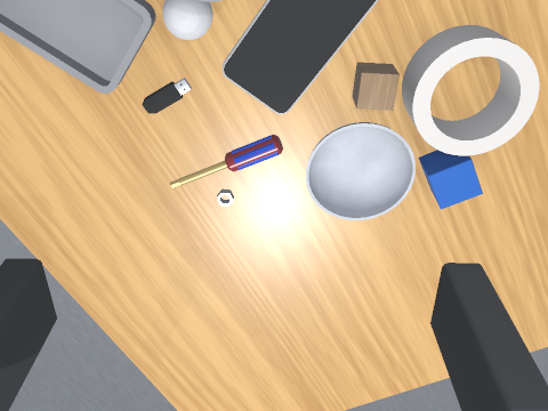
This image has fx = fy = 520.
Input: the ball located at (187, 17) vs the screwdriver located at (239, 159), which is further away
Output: The screwdriver lies farther out.
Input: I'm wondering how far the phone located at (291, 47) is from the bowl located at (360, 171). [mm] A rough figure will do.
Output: Just about 148 mm.
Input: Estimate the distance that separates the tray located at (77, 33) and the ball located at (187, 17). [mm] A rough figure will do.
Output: Estimated: 118 mm.
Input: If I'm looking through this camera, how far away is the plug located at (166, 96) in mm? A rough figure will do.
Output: Estimated at 498 mm.
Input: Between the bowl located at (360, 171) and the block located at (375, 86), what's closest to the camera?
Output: The block is closer.
